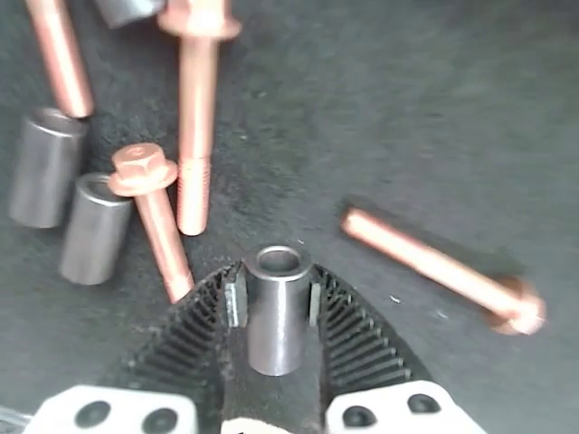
Give me the range from the camera to the long bolt seen at (194, 108).
A) 124 millimetres B) 260 millimetres
A)
At what distance from the camera does the short bolt seen at (156, 222) appear?
A) 246 millimetres B) 82 millimetres C) 142 millimetres D) 47 millimetres
C)
the camera and the black counter seen at (434, 108) less than 100 millimetres apart?
A) Yes B) No
B)
Tell me the distance from the viewpoint to the loose sleeve seen at (96, 226).
A) 137 millimetres B) 82 millimetres
A)
Point (116, 302) is how far from the camera?
A) 353 millimetres B) 88 millimetres C) 176 millimetres D) 706 millimetres
C)
Determine the distance from the loose sleeve seen at (96, 226) to the black counter seen at (434, 108).
A) 118 millimetres B) 64 millimetres
A)
